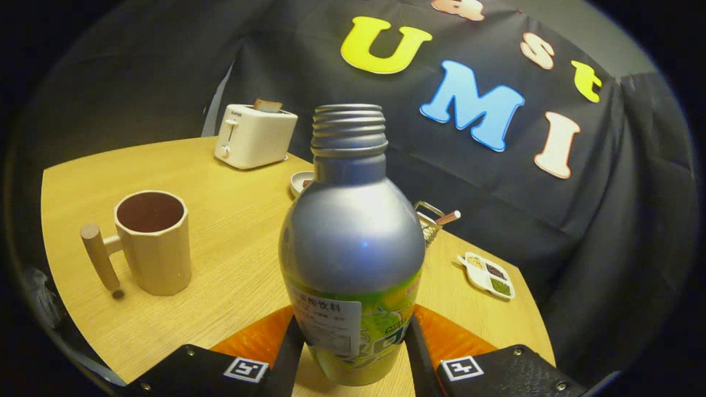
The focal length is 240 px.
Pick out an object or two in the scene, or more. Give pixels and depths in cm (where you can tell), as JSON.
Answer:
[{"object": "wire basket", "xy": [432, 221]}, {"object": "beige cup", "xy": [155, 243], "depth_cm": 16.7}, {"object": "white compartment tray", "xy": [487, 276], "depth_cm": 45.5}, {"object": "small dish", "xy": [299, 180], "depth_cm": 61.1}, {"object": "white toaster", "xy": [252, 134], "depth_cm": 56.3}, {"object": "wooden table", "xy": [228, 233], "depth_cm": 36.0}]

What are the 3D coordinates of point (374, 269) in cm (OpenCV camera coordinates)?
(0.7, 2.7, 7.6)

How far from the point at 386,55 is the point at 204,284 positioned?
36.07 inches

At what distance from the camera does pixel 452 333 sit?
3.73 inches

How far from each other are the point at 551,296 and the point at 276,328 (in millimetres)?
915

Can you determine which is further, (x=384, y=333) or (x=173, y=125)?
(x=173, y=125)

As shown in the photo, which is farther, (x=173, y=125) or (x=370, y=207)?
(x=173, y=125)

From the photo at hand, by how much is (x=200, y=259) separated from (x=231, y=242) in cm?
6.7

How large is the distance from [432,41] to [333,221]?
934mm

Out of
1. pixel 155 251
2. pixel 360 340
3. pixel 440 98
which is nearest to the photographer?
pixel 360 340

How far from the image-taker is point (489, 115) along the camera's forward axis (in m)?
0.659

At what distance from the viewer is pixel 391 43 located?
692mm

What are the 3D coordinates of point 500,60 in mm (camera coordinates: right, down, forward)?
(527, -591, 594)

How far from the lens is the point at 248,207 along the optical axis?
0.453 m

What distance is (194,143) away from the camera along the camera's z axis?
2.259 ft

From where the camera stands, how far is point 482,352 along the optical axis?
0.239 ft

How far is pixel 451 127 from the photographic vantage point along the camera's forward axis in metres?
0.710

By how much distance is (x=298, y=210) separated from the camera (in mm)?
87
